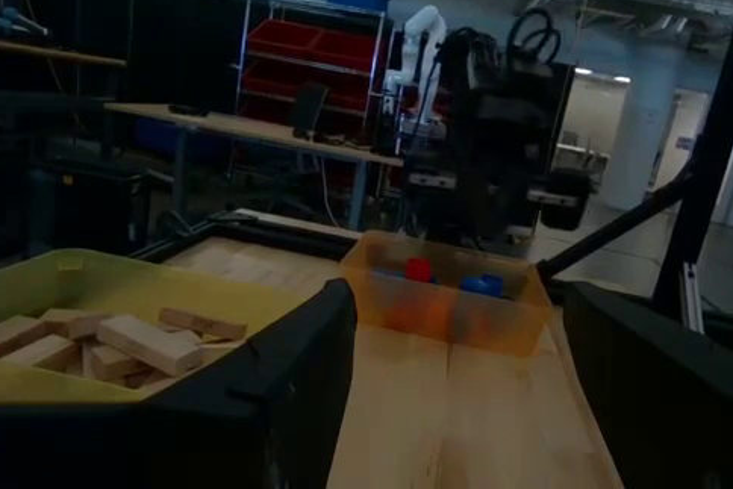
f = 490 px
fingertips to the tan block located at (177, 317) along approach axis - 11.7 inches
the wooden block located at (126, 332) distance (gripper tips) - 14.0 inches
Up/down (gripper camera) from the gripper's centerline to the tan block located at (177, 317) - down
